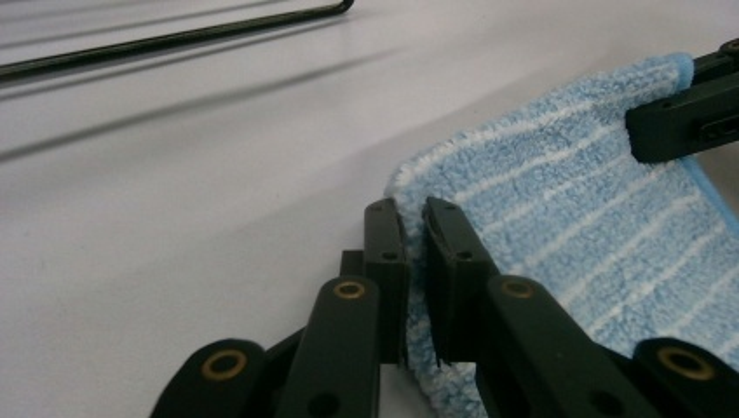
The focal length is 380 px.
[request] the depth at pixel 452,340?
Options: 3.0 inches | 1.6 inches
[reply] 3.0 inches
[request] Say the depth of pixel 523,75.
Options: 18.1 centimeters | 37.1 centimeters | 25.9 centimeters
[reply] 18.1 centimeters
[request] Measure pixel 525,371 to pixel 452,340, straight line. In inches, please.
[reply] 0.9 inches
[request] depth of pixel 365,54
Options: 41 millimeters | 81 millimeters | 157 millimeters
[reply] 157 millimeters
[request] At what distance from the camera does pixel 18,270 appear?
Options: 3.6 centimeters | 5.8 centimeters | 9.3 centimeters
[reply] 9.3 centimeters
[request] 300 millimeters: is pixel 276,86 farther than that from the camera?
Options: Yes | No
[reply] No
